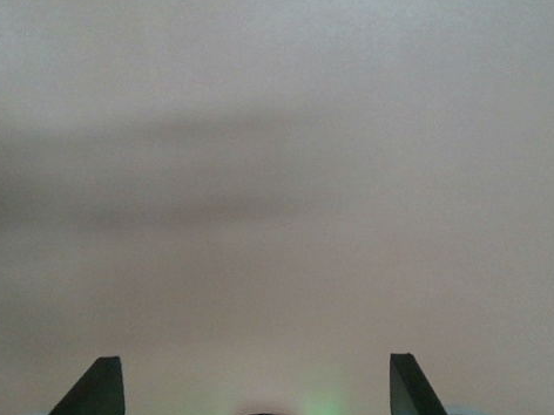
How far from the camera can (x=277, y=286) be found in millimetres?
653

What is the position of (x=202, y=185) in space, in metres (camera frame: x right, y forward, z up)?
(-0.098, 0.604, 0.029)

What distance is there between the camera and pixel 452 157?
0.581 meters

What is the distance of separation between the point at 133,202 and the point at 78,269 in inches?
5.37

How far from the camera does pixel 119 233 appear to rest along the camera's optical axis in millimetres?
632

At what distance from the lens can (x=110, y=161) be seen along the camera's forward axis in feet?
1.957

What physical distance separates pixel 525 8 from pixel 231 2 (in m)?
0.344

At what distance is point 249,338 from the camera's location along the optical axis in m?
0.686

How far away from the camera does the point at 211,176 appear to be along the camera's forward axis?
0.599m

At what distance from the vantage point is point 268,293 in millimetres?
658

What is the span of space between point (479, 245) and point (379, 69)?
0.921ft

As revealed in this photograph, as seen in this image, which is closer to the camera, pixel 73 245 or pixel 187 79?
pixel 187 79

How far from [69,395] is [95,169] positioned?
1.710 ft

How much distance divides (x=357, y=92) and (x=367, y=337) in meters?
0.360

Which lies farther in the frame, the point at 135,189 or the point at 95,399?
the point at 135,189

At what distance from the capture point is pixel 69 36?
0.543 m

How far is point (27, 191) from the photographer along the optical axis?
2.016 feet

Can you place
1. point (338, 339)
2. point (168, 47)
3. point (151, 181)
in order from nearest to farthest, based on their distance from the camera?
point (168, 47)
point (151, 181)
point (338, 339)

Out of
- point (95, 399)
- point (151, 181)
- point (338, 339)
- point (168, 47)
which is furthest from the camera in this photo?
point (338, 339)

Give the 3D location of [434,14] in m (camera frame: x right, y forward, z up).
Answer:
(0.185, 0.522, 0.227)

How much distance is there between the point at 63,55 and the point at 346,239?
429 millimetres

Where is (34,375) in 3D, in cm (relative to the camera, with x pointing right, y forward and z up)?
(-38.0, 72.2, -26.4)

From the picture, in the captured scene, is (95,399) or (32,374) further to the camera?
(32,374)
